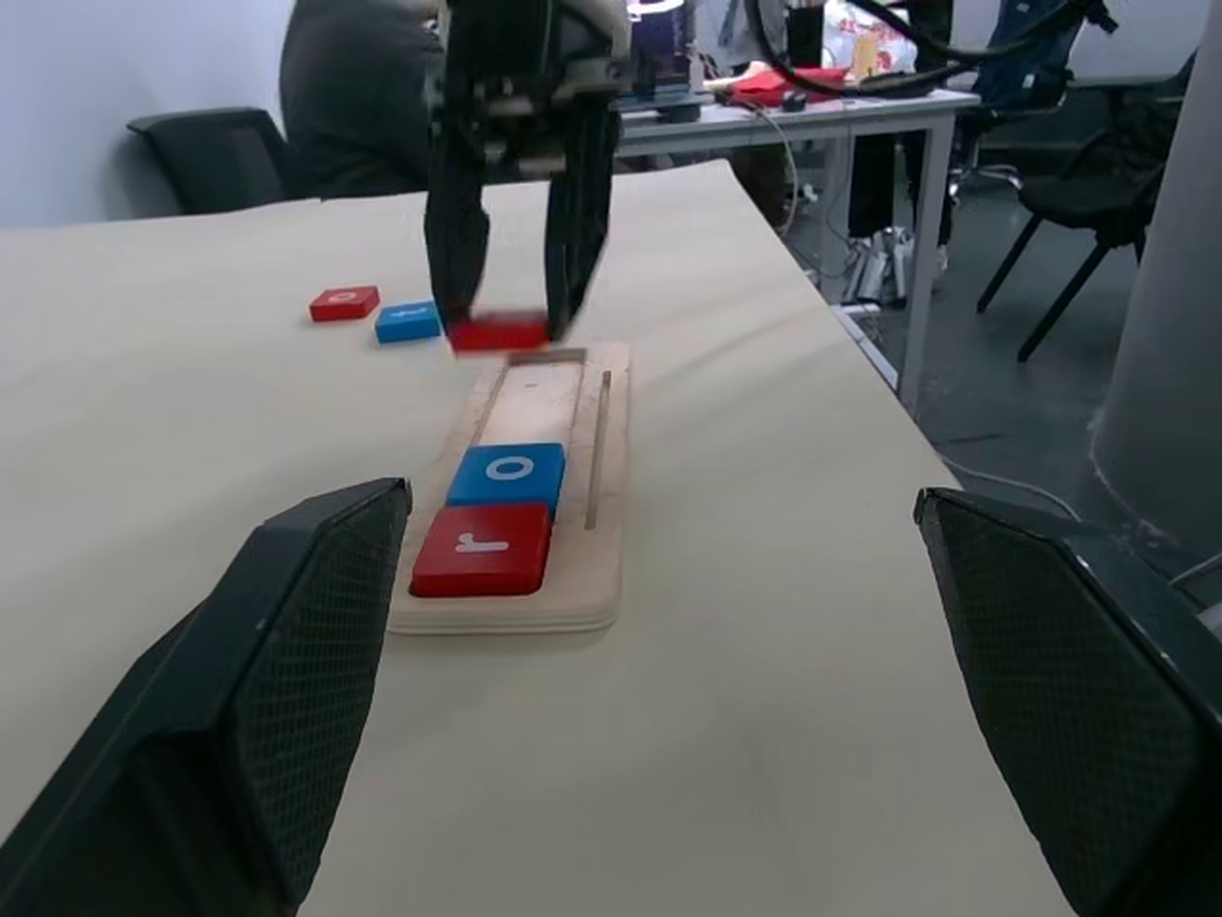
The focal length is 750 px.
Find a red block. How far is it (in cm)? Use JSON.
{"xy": [346, 304], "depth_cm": 40.4}
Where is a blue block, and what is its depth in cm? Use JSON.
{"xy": [405, 321], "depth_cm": 35.9}
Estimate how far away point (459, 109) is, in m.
0.21
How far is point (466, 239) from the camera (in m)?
0.25
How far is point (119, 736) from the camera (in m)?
0.06
